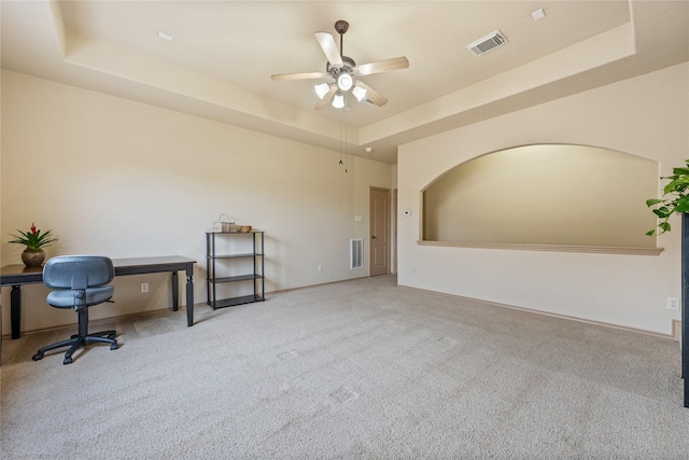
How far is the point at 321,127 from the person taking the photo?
16.5 feet

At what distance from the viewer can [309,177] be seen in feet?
18.5

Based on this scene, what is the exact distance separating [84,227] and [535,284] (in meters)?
5.91

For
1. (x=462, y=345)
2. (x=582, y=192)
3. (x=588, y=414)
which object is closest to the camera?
(x=588, y=414)

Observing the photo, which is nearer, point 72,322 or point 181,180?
point 72,322

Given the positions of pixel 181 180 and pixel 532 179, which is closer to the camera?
pixel 181 180

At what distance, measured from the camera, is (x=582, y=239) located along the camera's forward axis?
5.19 metres

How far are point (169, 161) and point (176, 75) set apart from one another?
1147 millimetres

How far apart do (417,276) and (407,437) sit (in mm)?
3972

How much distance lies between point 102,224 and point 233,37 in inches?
109

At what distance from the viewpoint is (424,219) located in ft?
20.3

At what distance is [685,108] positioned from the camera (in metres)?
2.89

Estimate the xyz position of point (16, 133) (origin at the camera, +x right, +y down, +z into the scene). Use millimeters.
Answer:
(-3586, -1060, 3121)

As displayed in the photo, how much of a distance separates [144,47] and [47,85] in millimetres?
1285

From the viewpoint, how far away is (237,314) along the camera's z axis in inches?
154

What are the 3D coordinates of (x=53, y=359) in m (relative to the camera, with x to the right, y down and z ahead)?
(-2.58, 1.14, 2.53)

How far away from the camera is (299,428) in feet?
5.51

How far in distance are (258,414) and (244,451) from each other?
12.0 inches

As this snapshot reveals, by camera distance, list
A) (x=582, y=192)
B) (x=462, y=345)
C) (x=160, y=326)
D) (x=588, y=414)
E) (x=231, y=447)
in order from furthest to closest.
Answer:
(x=582, y=192) > (x=160, y=326) > (x=462, y=345) > (x=588, y=414) > (x=231, y=447)

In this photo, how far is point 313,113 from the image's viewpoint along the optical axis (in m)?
4.86

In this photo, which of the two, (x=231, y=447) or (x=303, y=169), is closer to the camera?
(x=231, y=447)

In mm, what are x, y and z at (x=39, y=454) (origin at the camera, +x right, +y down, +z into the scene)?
(-1576, 1156, 1474)

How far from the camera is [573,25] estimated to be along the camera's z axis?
9.00ft
